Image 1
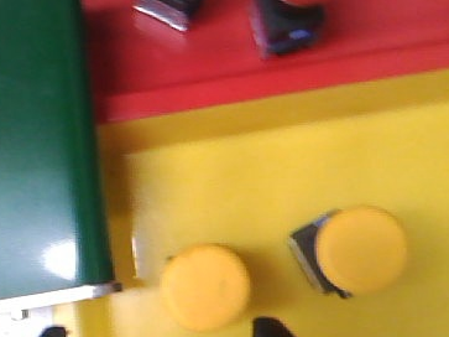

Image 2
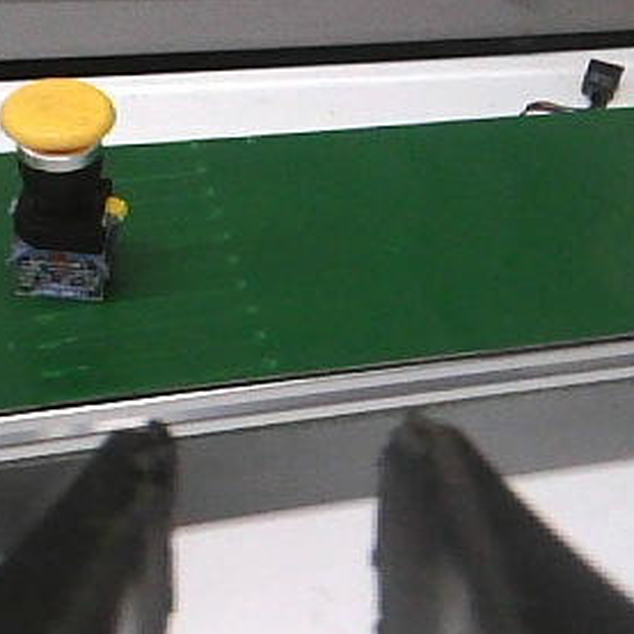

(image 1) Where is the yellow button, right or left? right
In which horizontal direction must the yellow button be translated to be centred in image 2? right
